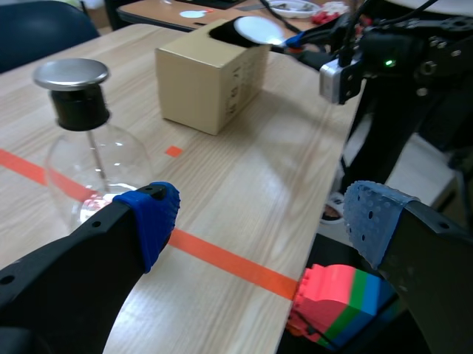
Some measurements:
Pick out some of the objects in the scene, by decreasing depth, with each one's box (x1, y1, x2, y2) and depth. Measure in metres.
- white paper disc: [180, 10, 206, 18], 0.823 m
- dark blue chair: [0, 1, 99, 73], 0.577 m
- white plate: [234, 16, 285, 45], 0.416 m
- beige cardboard box: [156, 20, 270, 135], 0.368 m
- clear glass jar: [45, 123, 152, 230], 0.240 m

